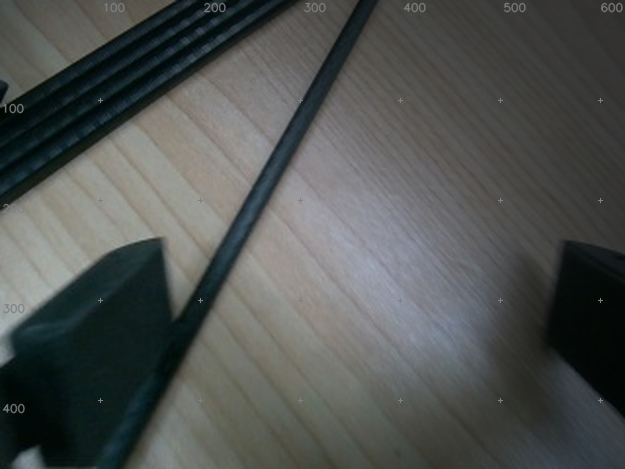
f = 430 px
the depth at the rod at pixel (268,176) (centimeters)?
The camera is 10.7 centimeters from the rod at pixel (268,176).
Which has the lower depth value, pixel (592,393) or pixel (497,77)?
It looks like pixel (592,393) is nearer.
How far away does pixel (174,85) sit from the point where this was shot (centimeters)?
Estimated at 11.4 centimeters.
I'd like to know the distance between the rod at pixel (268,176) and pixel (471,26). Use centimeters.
I get 7.2 centimeters.
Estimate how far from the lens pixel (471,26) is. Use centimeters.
11.8 centimeters or so.
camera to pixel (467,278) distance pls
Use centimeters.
Maybe 10.0 centimeters.
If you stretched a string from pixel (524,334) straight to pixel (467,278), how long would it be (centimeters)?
It's about 1.8 centimeters.
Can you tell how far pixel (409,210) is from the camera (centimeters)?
Approximately 10.4 centimeters.
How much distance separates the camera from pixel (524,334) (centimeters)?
Pixel (524,334) sits about 9.6 centimeters away.
